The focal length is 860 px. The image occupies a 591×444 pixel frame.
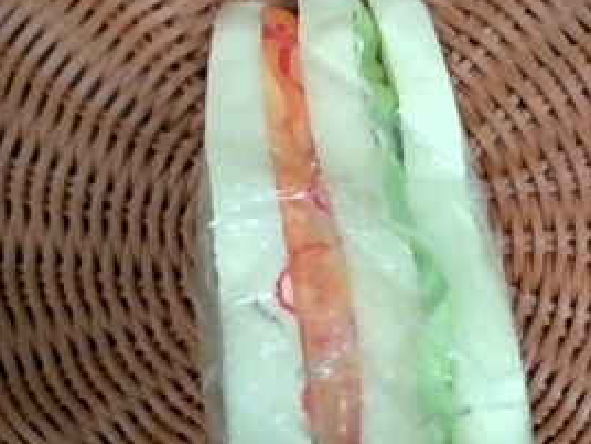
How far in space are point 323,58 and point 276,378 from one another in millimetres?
71

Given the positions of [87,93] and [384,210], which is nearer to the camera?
[384,210]

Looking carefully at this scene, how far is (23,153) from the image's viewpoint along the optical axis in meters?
0.226

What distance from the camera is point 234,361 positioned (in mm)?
140

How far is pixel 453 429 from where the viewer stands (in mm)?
130

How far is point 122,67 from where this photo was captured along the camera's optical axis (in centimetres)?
22.0

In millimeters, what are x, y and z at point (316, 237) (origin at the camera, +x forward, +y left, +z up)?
(151, -4, -3)

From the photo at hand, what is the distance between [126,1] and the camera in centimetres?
21.8

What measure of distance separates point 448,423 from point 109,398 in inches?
4.76

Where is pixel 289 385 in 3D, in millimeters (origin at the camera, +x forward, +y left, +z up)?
(135, 0, -25)

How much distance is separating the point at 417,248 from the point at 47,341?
0.118 metres

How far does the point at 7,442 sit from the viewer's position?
232 mm

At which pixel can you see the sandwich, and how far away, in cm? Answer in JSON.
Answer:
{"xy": [360, 423], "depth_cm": 12.9}

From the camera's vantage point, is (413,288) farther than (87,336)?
No

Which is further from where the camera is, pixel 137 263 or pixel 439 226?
pixel 137 263

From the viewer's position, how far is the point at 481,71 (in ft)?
0.679

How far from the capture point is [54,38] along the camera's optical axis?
8.73 inches

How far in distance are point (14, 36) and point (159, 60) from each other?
0.121 feet
